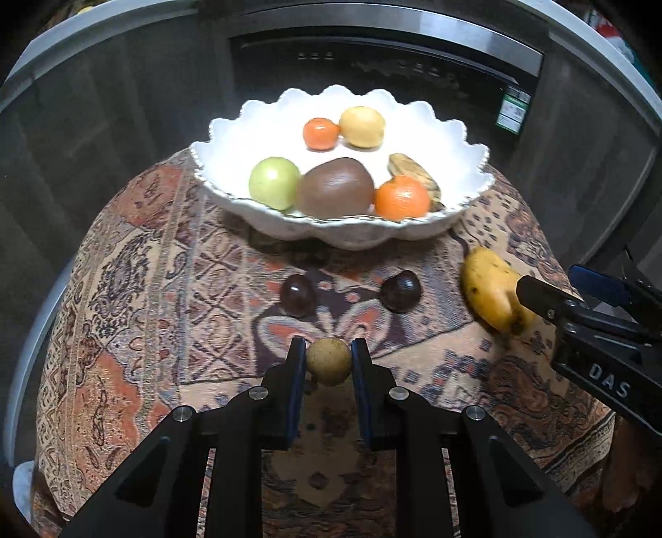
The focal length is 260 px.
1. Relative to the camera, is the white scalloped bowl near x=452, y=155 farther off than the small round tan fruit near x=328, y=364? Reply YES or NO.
YES.
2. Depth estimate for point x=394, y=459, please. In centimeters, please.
It's about 11.9 centimeters away.
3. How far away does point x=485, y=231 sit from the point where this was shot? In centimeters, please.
The depth is 22.3 centimeters.
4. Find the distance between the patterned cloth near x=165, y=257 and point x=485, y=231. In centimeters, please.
Close to 31.5 centimeters.
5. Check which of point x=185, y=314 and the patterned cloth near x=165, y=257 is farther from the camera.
Looks like the patterned cloth near x=165, y=257.
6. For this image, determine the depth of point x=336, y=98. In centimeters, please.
Around 28.7 centimeters.
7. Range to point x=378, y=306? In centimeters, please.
Depth: 17.9 centimeters.
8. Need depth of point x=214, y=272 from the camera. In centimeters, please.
19.5 centimeters, roughly.
